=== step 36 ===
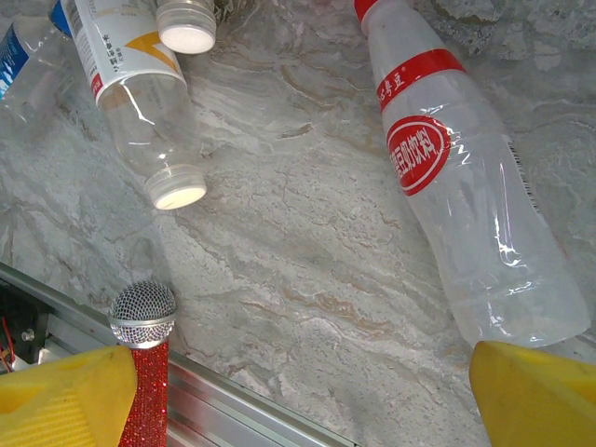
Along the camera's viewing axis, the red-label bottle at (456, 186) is 16.3 cm out.
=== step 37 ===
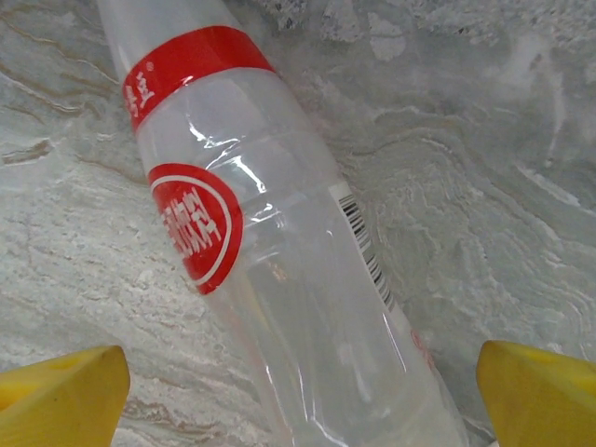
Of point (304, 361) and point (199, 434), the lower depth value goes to point (304, 361).
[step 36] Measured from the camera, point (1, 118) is 35.6 cm away.
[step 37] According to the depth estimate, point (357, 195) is 13.6 cm from the camera.
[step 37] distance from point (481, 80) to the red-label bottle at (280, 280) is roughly 9.8 cm
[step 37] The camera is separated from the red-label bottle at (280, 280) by 9.3 cm.
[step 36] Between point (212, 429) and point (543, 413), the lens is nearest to point (543, 413).
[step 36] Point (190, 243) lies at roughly 30.1 cm from the camera.
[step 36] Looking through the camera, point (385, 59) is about 19.2 cm away.
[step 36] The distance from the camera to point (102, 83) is 24.6 cm.
